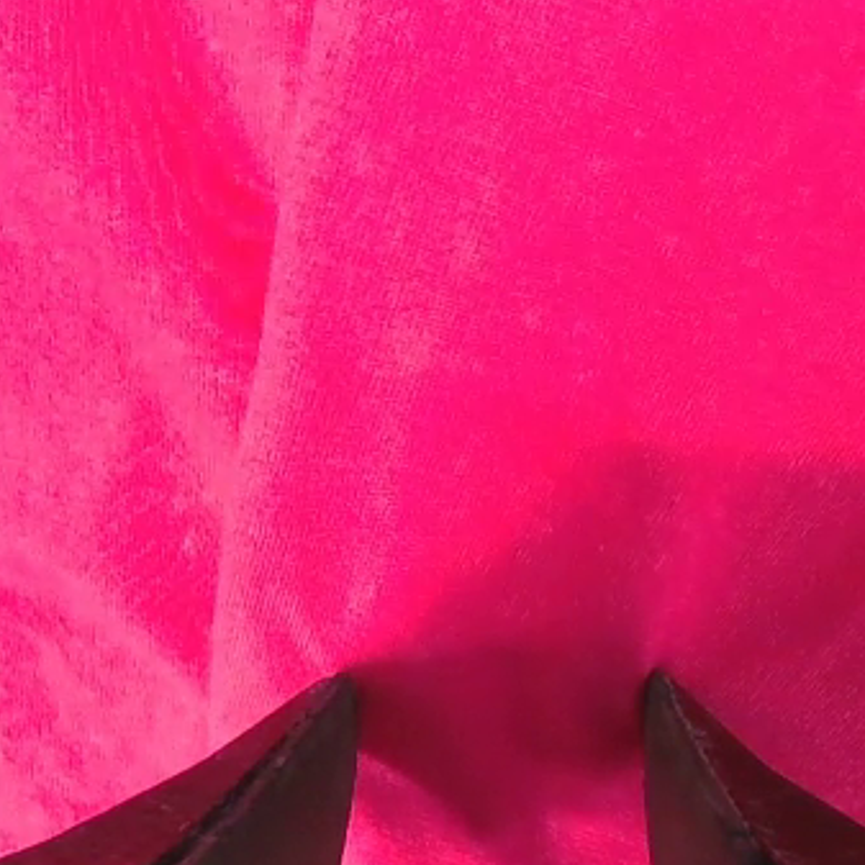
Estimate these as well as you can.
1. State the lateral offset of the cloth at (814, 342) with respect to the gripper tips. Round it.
Right: 0.04 m
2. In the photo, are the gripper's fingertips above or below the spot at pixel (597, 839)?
Above
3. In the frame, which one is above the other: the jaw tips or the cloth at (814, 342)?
The cloth at (814, 342)
